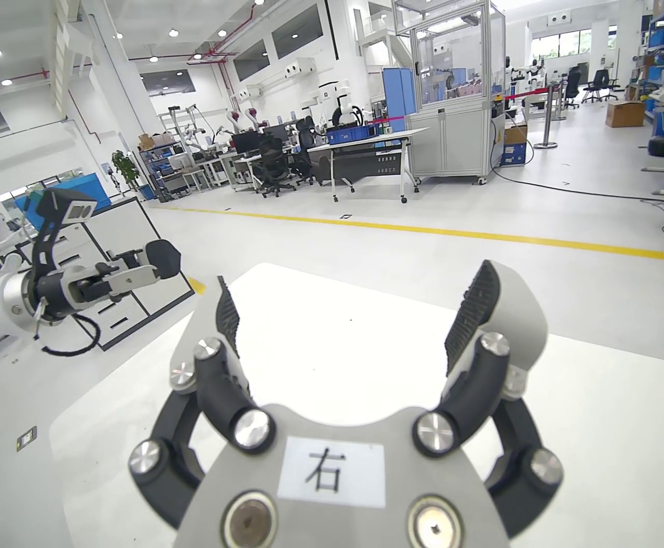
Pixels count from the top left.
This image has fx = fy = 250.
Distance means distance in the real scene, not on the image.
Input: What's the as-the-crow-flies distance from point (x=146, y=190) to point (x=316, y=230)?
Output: About 18.2 ft.
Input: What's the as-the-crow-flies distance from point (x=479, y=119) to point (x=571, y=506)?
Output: About 10.0 ft.
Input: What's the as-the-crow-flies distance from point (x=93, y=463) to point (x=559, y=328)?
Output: About 5.2 ft.
